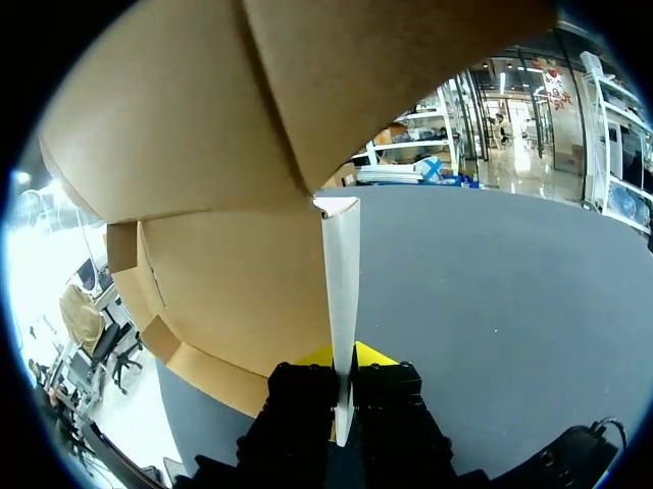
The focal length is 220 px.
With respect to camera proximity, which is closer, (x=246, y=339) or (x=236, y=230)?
(x=236, y=230)

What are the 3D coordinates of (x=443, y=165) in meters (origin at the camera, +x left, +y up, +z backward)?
(-1.214, 1.156, -2.205)

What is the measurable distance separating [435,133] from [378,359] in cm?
280.9

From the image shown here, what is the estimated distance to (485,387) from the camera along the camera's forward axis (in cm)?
11.6

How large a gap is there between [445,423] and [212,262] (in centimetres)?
19.0

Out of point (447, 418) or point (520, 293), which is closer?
point (447, 418)

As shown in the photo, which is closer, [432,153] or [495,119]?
[432,153]

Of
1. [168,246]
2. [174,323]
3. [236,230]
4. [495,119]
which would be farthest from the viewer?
[495,119]

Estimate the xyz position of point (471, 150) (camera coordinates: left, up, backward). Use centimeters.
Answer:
(-149.6, 128.7, -191.4)

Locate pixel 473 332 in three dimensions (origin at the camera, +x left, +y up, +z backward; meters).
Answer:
(-0.119, -0.065, -0.161)

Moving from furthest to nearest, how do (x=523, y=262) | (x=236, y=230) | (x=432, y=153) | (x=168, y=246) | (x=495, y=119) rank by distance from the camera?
(x=495, y=119) → (x=432, y=153) → (x=523, y=262) → (x=168, y=246) → (x=236, y=230)

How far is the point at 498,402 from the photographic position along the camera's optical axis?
0.10 m

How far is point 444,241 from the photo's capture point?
29.0 cm

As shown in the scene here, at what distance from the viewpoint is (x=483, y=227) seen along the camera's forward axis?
29.1cm

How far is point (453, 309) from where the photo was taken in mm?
191

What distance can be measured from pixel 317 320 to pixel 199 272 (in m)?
0.09

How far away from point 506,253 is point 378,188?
0.45m

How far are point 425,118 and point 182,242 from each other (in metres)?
2.90

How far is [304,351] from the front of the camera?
4.82 inches

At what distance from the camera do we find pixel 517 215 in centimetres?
29.0

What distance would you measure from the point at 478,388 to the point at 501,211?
1.112ft

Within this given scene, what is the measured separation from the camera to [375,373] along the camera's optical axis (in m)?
0.07

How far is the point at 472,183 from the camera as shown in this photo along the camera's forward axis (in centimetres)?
204.5
